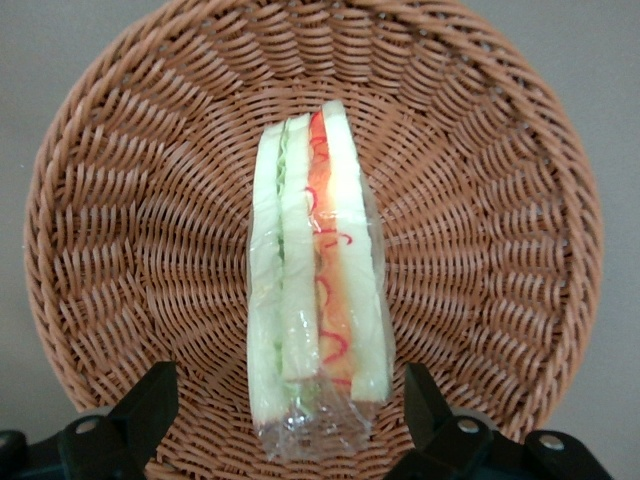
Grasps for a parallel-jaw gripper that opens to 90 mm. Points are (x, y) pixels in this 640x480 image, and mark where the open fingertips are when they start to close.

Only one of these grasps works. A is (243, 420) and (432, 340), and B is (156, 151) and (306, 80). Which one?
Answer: A

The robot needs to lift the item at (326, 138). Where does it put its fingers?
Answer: [[214, 316], [426, 279]]

